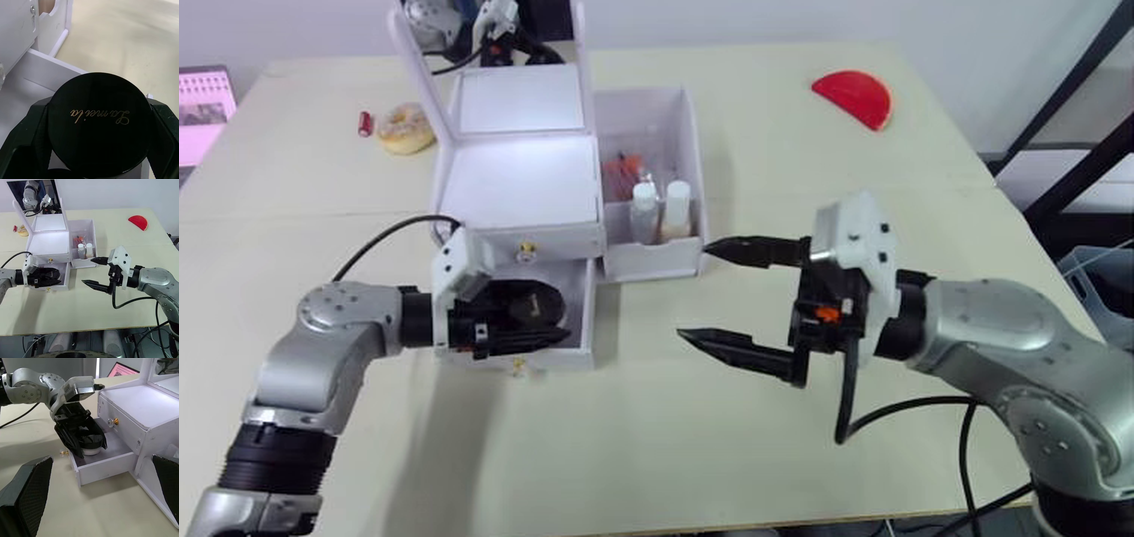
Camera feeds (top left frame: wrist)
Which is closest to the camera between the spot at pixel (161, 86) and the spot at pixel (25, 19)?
spot at pixel (25, 19)
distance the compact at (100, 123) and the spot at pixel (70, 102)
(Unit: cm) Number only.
1.8
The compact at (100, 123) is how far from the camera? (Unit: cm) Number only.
7.0
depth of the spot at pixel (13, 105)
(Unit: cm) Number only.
13.2
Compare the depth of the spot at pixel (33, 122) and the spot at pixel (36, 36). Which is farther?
spot at pixel (36, 36)
